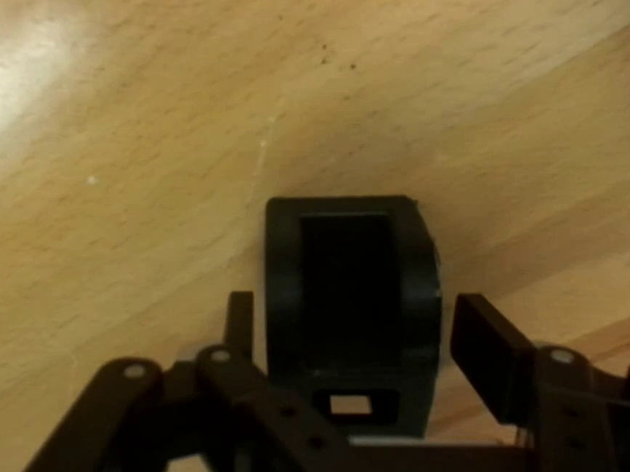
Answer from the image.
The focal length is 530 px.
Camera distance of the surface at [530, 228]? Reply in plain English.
From where the picture was taken, the surface at [530, 228] is about 174 mm away.
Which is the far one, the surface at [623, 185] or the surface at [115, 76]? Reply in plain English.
Seen from the camera, of the surface at [623, 185] and the surface at [115, 76] the further one is the surface at [623, 185].
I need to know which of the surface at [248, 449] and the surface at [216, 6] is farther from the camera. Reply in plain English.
Comparing the surface at [248, 449] with the surface at [216, 6], the object at greater depth is the surface at [216, 6].
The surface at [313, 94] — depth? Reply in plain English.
Measured from the camera, the surface at [313, 94] is 146 mm away.
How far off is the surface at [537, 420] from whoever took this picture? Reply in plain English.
Relative to the camera, the surface at [537, 420] sits at a depth of 97 mm.
